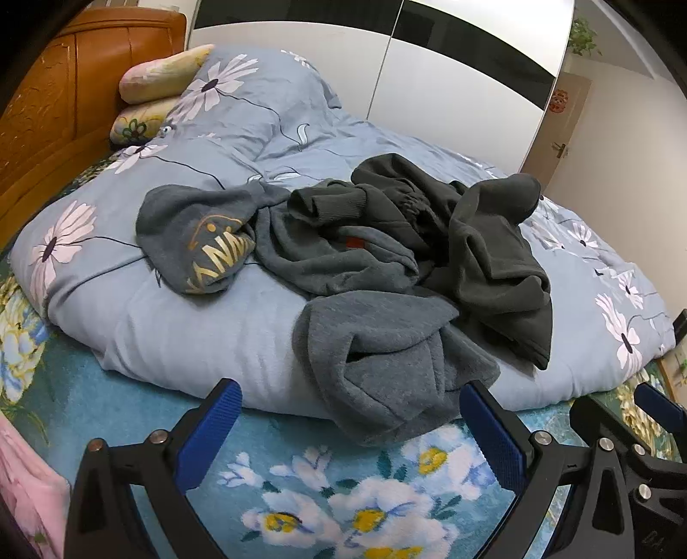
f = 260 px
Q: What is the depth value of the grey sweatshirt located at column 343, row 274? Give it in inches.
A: Looks like 8.5in.
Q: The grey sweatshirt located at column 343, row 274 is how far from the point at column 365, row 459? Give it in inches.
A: Around 6.0in, point to point.
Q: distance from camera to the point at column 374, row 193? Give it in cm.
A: Its depth is about 25.3cm.
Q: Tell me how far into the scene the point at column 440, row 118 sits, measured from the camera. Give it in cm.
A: 110.8cm or so.
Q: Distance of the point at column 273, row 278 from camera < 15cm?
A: No
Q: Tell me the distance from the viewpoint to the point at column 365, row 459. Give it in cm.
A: Looks like 17.9cm.
